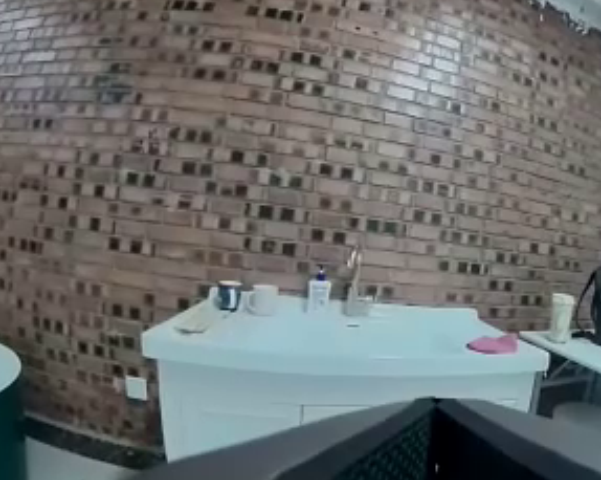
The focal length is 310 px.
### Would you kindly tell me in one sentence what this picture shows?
The picture shows a white washbasin unit with a few everyday items on it, set against a patterned brick wall and seen from a gripper-mounted camera.

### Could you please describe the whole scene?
A white sink cabinet with a metal faucet stands against a brick wall dotted with dark squares. On its top are two mugs, a white pump bottle and a pink cloth, with a flat, light-coloured item near the left end. A pale cup sits on a table to the right, part of a dark green object shows at the left edge, and dark gripper parts are visible at the bottom.

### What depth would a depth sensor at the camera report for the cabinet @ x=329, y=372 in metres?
0.69

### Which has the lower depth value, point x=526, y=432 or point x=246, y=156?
point x=526, y=432

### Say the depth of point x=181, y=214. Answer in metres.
1.23

